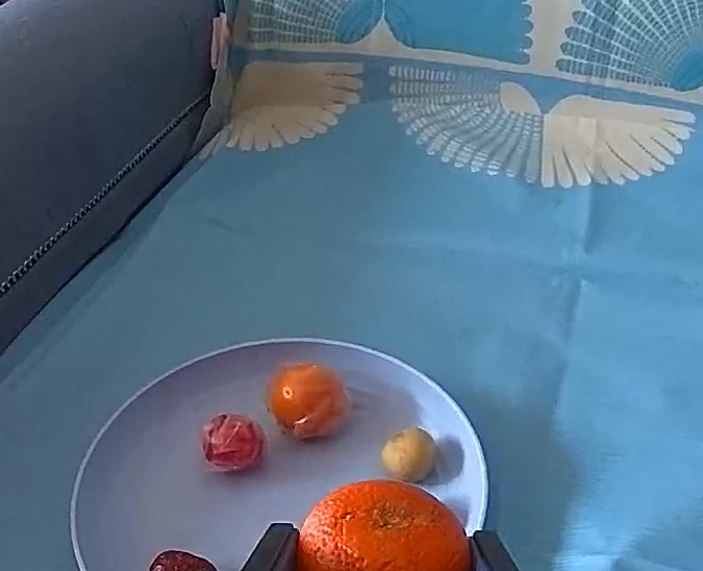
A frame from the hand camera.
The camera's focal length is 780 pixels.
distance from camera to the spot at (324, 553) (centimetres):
12.6
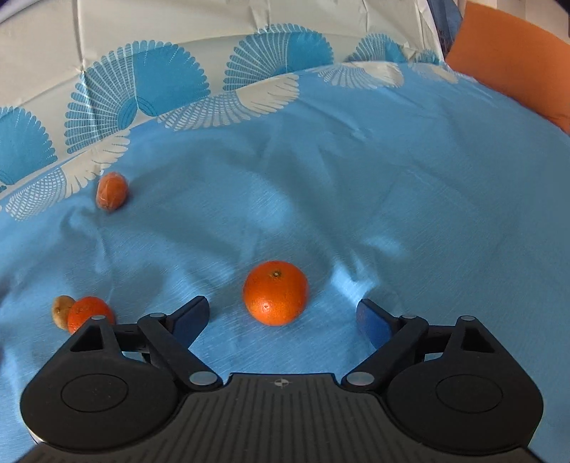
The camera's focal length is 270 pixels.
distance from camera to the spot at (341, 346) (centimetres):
13.4
